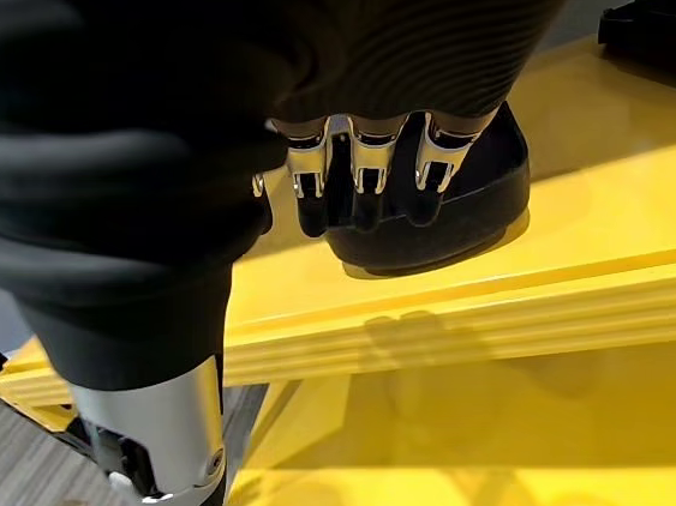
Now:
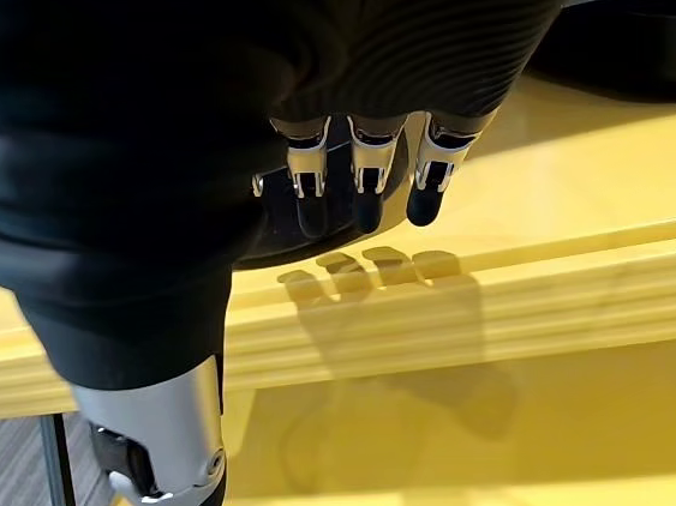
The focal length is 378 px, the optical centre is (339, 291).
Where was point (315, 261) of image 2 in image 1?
[424, 272]
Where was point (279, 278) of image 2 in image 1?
[397, 286]
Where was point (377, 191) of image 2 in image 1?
on the gripper
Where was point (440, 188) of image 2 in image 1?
on the gripper
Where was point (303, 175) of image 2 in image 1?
on the gripper
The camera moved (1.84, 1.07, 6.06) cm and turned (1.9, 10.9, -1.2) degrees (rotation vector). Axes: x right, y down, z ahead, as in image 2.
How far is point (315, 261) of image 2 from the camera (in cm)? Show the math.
Match in image 1: (424, 272)
Lens distortion: small
Without the rotation = (424, 272) rotated by (-1.9, -10.9, 1.2) degrees = (351, 286)
Disparity in x = 351 - 315 = 36 px
Pixels from centre = 351 - 339 = 12 px
Depth = (focal length * move right - pixels from centre * move ahead) / disparity = (378 * 1.84 - 12 * 6.06) / 36 = (695.52 - 72.72) / 36 = 622.8 / 36 = 17.3 cm
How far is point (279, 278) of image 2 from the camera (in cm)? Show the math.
Match in image 1: (397, 286)
Lens distortion: small
Without the rotation = (397, 286) rotated by (-1.9, -10.9, 1.2) degrees = (325, 299)
Disparity in x = 325 - 279 = 46 px
Pixels from centre = 325 - 339 = -14 px
Depth = (focal length * move right - pixels from centre * move ahead) / disparity = (378 * 1.84 - (-14) * 6.06) / 46 = (695.52 - (-84.84)) / 46 = 780.36 / 46 = 17.0 cm
